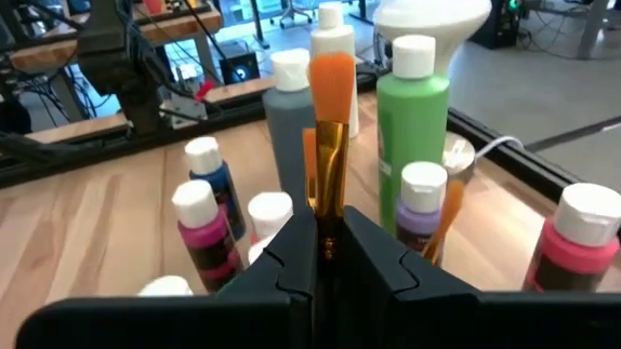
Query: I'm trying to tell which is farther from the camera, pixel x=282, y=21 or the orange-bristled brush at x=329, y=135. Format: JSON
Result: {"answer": "pixel x=282, y=21"}
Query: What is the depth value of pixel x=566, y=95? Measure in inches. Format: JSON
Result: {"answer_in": 85.6}
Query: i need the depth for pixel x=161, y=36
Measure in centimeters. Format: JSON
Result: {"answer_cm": 133.9}
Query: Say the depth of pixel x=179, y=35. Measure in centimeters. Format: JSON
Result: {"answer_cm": 136.2}
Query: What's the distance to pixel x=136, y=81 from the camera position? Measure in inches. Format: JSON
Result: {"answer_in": 17.5}
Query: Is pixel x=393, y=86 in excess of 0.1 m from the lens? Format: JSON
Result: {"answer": true}
